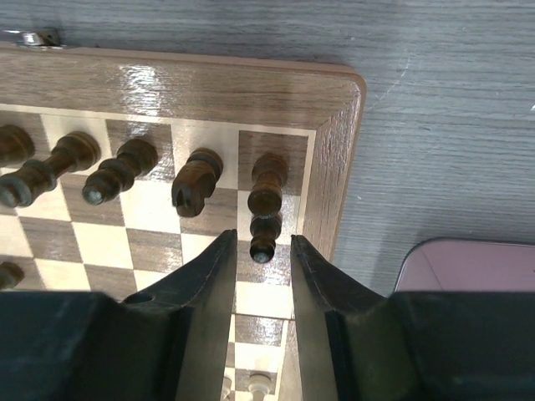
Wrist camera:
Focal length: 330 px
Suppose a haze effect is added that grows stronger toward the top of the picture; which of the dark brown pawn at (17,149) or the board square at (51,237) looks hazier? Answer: the dark brown pawn
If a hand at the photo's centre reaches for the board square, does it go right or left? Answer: left
